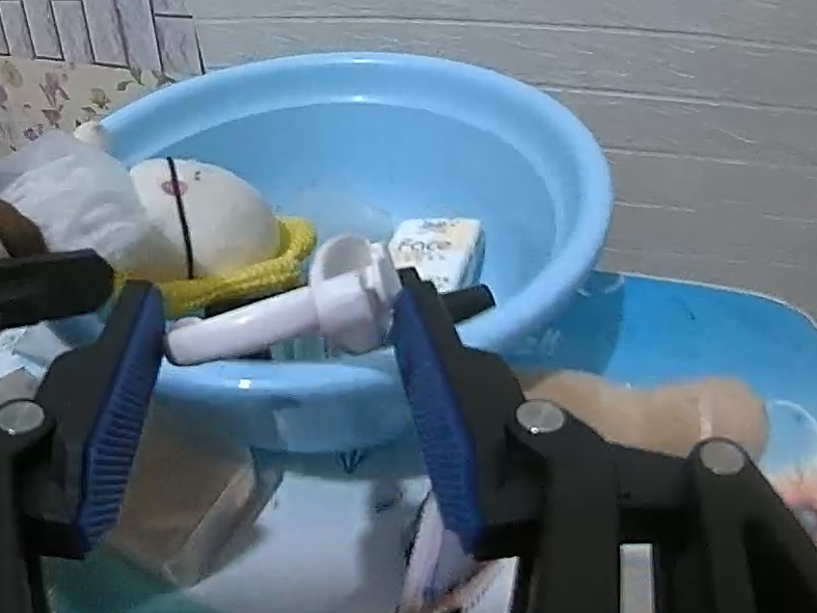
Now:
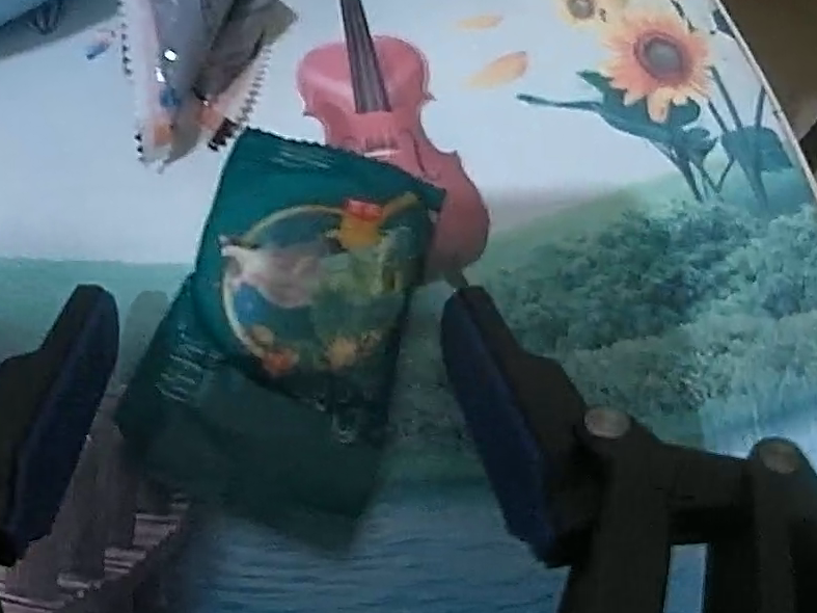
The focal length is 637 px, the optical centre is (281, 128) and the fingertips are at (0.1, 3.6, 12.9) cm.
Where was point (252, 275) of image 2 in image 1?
out of view
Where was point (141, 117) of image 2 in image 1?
[405, 597]
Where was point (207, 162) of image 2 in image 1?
out of view
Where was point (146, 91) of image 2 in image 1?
[415, 583]
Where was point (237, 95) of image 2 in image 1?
[473, 590]
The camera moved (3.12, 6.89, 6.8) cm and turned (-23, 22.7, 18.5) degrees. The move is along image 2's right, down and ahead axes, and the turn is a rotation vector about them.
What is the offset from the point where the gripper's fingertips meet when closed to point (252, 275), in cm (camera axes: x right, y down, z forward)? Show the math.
In image 1: out of view, so can't triangulate
Depth ≈ 13.0 cm
Right of the camera = (x - centre x) · depth / focal length = (252 - 281) · 13.0 / 637 = -0.6 cm
Down from the camera = (y - centre y) · depth / focal length = (275 - 128) · 13.0 / 637 = 3.0 cm
From the fingertips = (right, down, depth) - fingertips = (-0.6, 3.0, 13.0) - (0.1, 3.6, 12.9) = (-0.7, -0.6, 0.1) cm
Between the fingers? yes
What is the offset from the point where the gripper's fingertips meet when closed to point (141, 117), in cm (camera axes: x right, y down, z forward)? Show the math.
In image 1: (405, 597)
Lens distortion: too large to triangulate
Depth ≈ 14.6 cm
Right of the camera = (x - centre x) · depth / focal length = (141 - 281) · 14.6 / 637 = -3.2 cm
Down from the camera = (y - centre y) · depth / focal length = (117 - 128) · 14.6 / 637 = -0.3 cm
From the fingertips = (right, down, depth) - fingertips = (-3.2, -0.3, 14.6) - (0.1, 3.6, 12.9) = (-3.3, -3.9, 1.7) cm
Between the fingers? no
